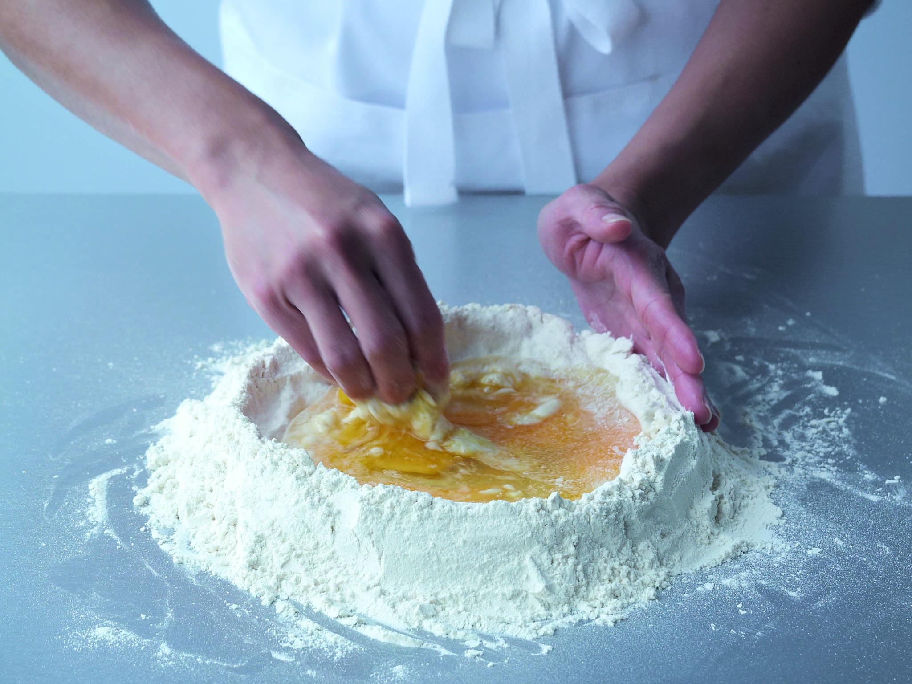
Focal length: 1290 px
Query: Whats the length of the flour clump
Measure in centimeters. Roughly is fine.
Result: Around 33 centimeters
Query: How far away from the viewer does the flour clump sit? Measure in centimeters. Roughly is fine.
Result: Around 64 centimeters
